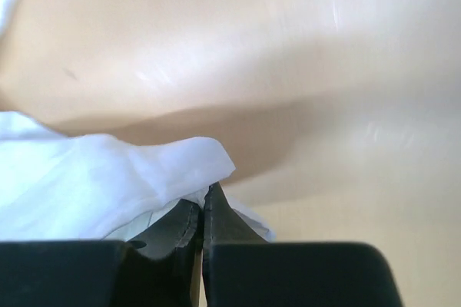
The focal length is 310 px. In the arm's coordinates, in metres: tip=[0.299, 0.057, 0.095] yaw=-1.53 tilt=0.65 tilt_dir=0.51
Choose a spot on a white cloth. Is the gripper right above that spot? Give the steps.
White cloth: at (43, 184)
Spot straight below the gripper: (242, 146)
Offset right in the image ≈ -0.165 m
Offset up in the image ≈ -0.040 m
Image right, in the arm's axes = (cos(yaw), sin(yaw)) = (cos(-1.53), sin(-1.53)) = (0.041, -0.999)
Image up, in the arm's axes = (-sin(yaw), cos(yaw)) = (0.999, 0.041)
Move = offset right × image right + offset up × image up = -0.165 × (0.041, -0.999) + (-0.040) × (0.999, 0.041) = (-0.047, 0.163) m
New position = tip + move = (0.299, 0.057) + (-0.047, 0.163) = (0.252, 0.220) m
Length of the move = √((-0.047)² + 0.163²) = 0.170 m
Lined up (within 0.02 m)? 0.170 ≥ 0.02, so no
